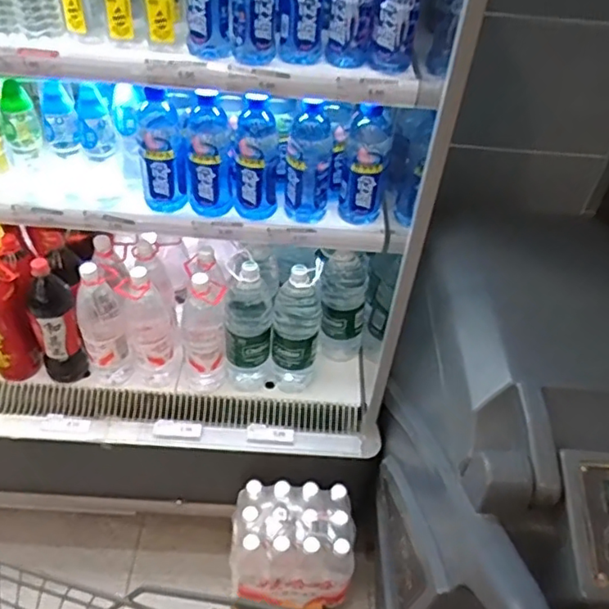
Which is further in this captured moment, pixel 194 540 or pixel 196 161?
pixel 194 540

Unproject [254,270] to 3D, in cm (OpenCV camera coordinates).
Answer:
(-10.1, -6.9, 117.5)

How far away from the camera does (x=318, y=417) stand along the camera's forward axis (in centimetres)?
131.4

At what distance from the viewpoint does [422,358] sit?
1.111 meters

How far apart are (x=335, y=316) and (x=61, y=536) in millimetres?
964

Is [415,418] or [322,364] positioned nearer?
[415,418]

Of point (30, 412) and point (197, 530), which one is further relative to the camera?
point (197, 530)

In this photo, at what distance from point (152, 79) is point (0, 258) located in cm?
54.7

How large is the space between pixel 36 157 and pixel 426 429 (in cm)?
89.2

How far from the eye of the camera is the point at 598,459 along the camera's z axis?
730mm

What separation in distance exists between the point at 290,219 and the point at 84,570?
41.92 inches

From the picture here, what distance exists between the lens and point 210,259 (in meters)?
1.245

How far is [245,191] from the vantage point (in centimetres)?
112.2

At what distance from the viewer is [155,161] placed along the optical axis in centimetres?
108.7

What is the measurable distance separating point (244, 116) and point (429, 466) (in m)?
0.696

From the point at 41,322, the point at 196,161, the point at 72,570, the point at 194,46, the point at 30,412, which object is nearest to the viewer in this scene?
the point at 194,46

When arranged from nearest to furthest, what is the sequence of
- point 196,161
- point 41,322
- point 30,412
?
point 196,161
point 41,322
point 30,412

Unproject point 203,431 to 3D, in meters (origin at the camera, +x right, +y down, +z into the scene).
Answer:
(-0.226, 0.285, 1.295)

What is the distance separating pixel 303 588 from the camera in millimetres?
1221

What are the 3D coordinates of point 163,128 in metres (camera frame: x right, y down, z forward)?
(-0.264, -0.329, 1.083)

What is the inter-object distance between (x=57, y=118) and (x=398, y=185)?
2.213 feet

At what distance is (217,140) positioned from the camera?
111.8 centimetres

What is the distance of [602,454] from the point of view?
73.2 centimetres
